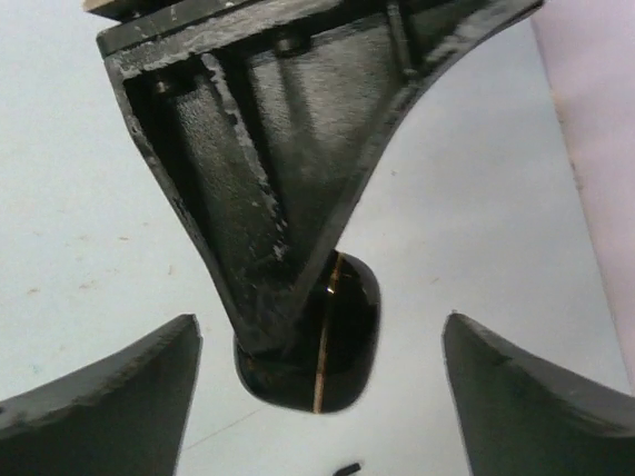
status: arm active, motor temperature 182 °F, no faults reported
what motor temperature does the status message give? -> the motor temperature is 182 °F.
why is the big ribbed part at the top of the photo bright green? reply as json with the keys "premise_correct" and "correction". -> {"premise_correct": false, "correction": "the big ribbed part is black, not bright green"}
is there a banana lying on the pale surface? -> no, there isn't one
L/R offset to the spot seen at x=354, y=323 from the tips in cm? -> 0.9 right
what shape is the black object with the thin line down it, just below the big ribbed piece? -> a rounded block
